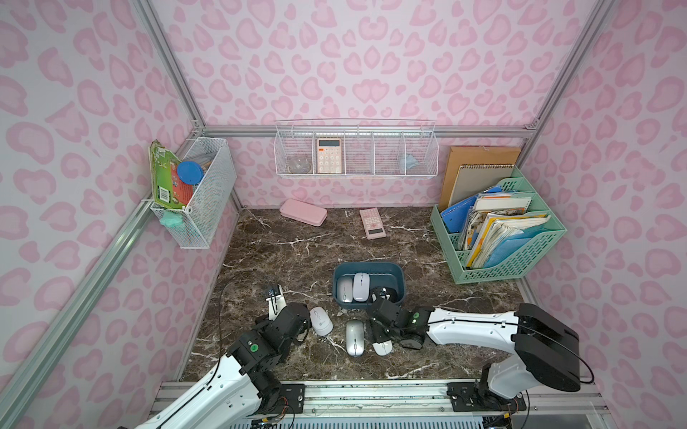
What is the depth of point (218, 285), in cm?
98.3
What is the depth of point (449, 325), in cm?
55.1
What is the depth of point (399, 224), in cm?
116.4
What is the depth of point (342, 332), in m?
0.870
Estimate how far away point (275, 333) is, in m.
0.581
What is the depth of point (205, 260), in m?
1.021
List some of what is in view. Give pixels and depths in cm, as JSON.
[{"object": "dark teal storage box", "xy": [381, 274], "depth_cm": 100.6}, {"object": "white mouse in box", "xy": [361, 281], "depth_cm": 95.9}, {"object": "black mouse", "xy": [388, 293], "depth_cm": 95.1}, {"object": "white round mouse", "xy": [322, 324], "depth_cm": 86.3}, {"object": "silver grey mouse", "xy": [355, 329], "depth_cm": 88.2}, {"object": "white slim mouse", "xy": [383, 349], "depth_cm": 81.6}]
